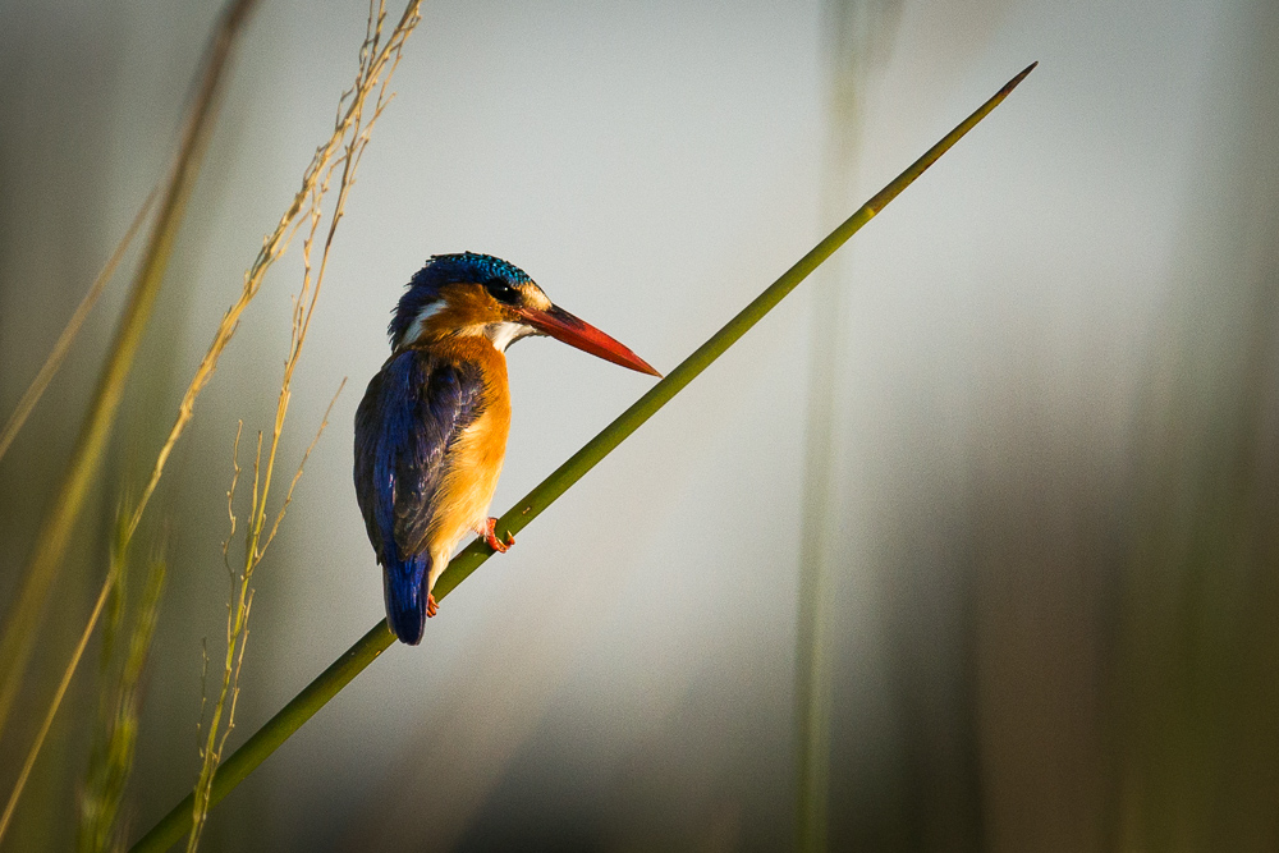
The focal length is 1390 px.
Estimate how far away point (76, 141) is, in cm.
25.2
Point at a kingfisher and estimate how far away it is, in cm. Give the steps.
Position in the image: (450, 417)
Endpoints: (389, 624), (500, 260)
Size in the image = √((500 - 389)² + (624 - 260)²) = 381 px
True size ≈ 8.6 cm
Distance = focal length · true size / size in the image = 1390 · 8.6 / 381 = 31.4 cm
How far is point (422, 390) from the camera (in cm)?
31.6
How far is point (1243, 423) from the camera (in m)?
0.218
